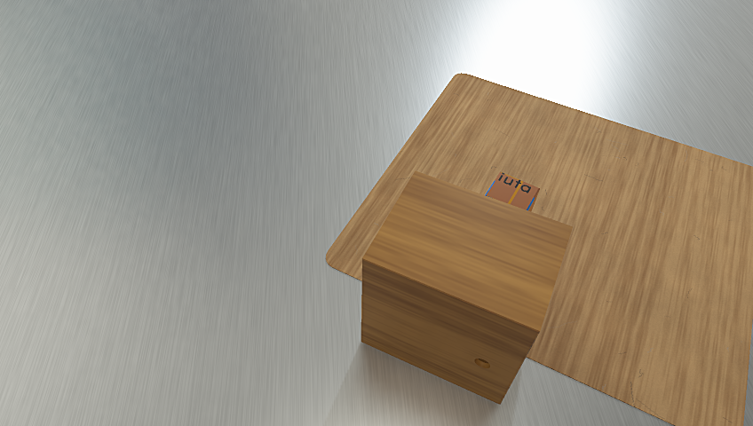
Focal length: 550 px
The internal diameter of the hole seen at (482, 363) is 0.9 centimetres.
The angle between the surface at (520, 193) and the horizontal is 0°.
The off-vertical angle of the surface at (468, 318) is 0°.
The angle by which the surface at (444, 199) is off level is 0°.
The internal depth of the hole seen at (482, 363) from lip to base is 0.3 centimetres.
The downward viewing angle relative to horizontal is 50°.
